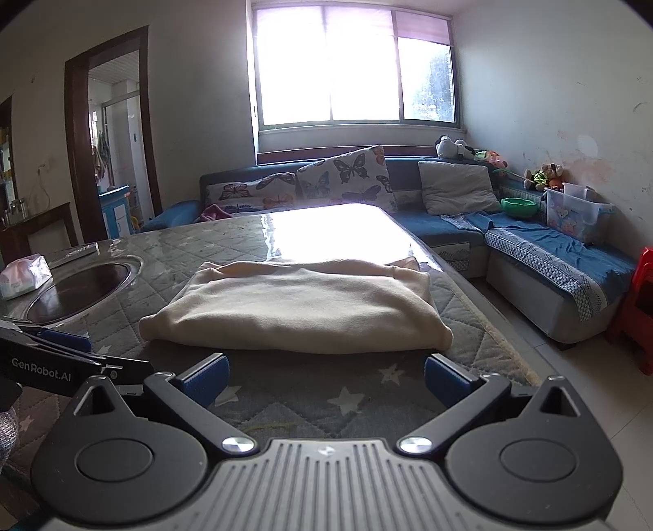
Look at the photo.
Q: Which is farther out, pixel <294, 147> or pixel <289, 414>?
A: Pixel <294, 147>.
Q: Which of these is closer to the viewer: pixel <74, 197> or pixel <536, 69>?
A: Pixel <536, 69>.
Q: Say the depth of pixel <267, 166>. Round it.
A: Approx. 7 ft.
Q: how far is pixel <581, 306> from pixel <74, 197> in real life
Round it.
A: Approx. 11 ft.
